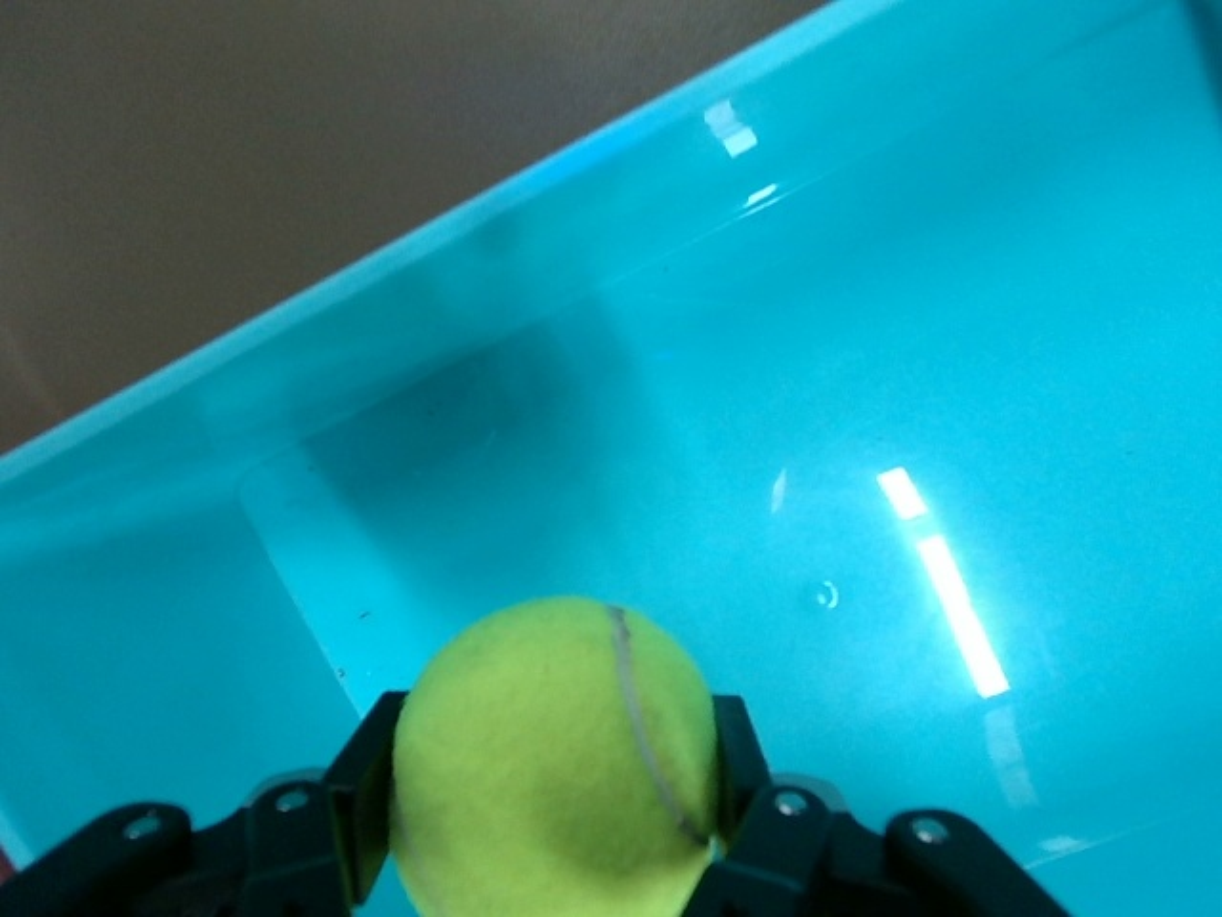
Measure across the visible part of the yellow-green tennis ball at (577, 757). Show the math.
Real size ≈ 5.5 cm
Endpoints: (394, 757), (715, 757)
Size in the image = 715 - 394 = 321 px
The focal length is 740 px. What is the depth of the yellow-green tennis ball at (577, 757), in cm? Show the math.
Distance = focal length · real size / size in the image = 740 · 5.5 / 321 = 12.7 cm
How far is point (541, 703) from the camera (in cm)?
12.0
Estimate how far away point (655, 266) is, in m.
0.215
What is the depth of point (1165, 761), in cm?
22.5
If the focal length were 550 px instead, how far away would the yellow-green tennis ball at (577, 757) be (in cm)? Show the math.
Distance = focal length · real size / size in the image = 550 · 5.5 / 321 = 9.4 cm
